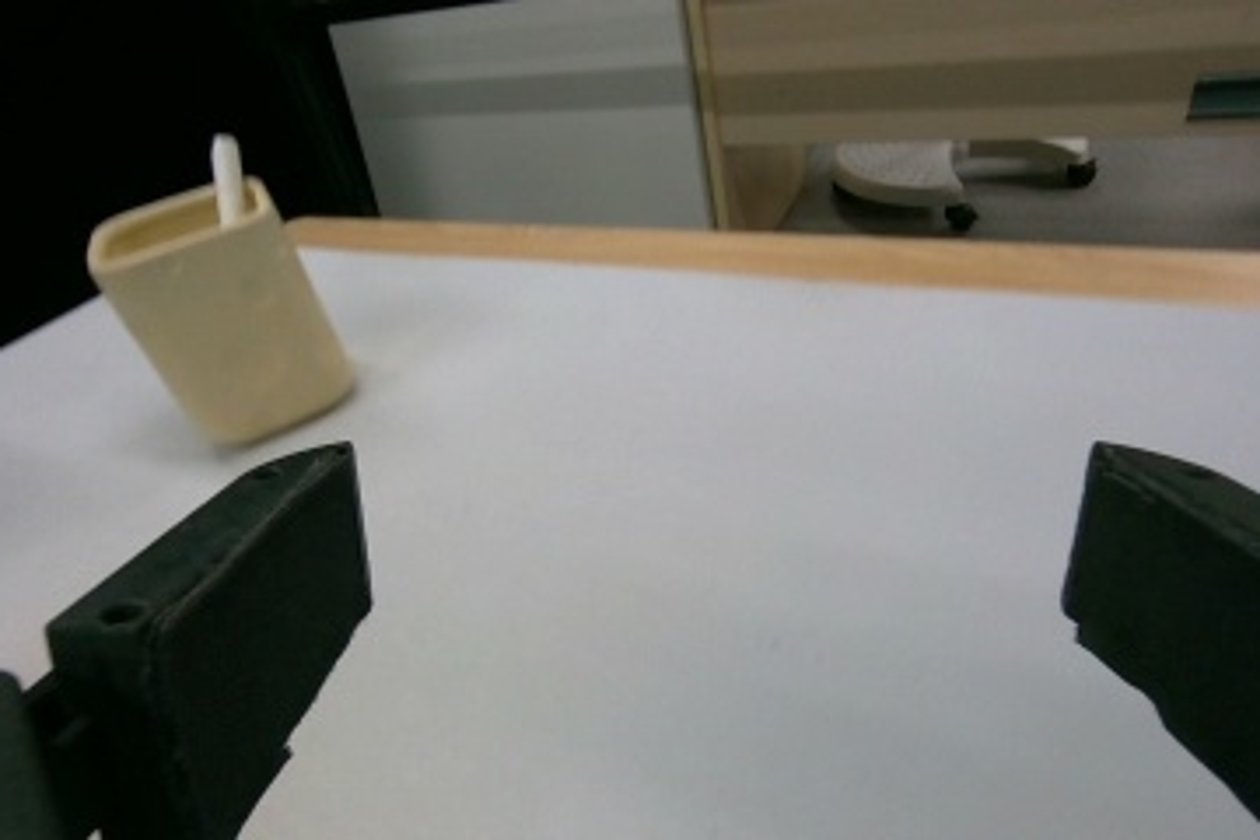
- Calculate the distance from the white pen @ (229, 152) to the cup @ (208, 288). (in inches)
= 3.5
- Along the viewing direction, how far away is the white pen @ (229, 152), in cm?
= 38.5
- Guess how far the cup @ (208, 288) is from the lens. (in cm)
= 34.3
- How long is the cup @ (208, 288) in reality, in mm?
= 132
